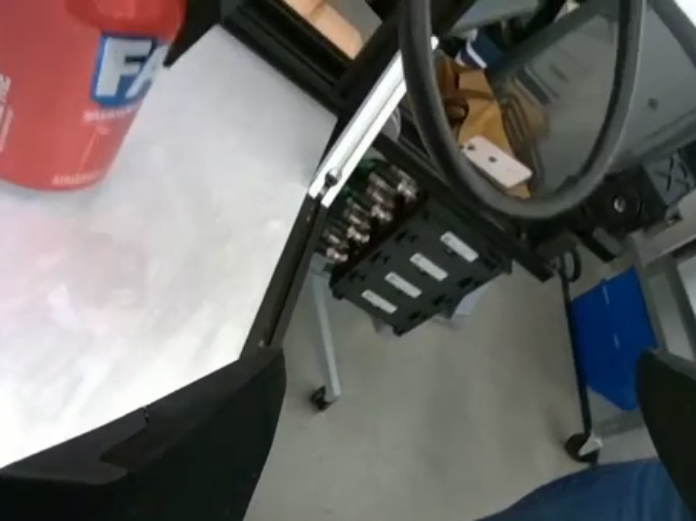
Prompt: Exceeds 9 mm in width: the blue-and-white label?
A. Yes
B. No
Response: A.

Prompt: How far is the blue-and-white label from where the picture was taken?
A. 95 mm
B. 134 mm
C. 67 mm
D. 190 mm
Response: D.

